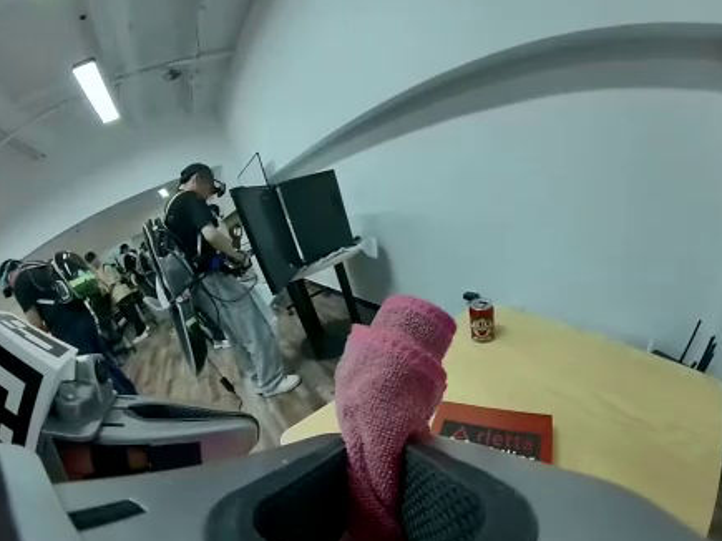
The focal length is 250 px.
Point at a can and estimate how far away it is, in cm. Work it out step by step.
Pixel: (483, 326)
Edge pixels: (481, 299), (481, 341)
Span in pixels = 341 - 299 = 42 px
Real span ≈ 9.0 cm
Distance from the camera = focal length · real span / span in pixels = 250 · 9.0 / 42 = 53.6 cm
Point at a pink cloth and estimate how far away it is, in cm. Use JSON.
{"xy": [390, 379], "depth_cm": 9.5}
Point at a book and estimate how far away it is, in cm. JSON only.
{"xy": [523, 433], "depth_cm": 29.3}
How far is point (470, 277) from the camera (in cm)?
134.7
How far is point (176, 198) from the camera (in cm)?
102.2
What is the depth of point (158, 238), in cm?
97.6
